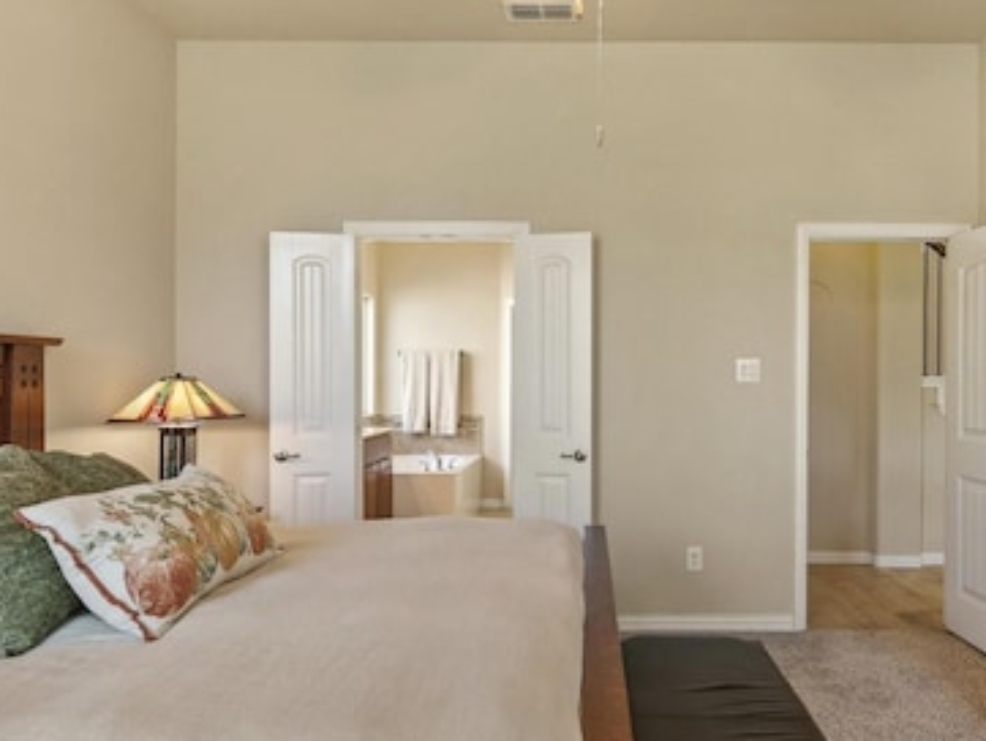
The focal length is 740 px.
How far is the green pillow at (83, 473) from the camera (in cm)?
182.2
